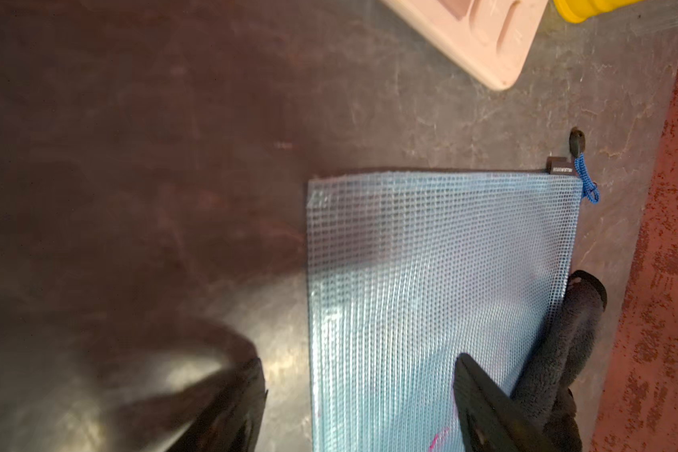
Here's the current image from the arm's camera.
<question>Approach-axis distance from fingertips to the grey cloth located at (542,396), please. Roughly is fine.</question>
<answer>~0.07 meters</answer>
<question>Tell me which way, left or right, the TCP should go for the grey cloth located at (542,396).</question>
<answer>right</answer>
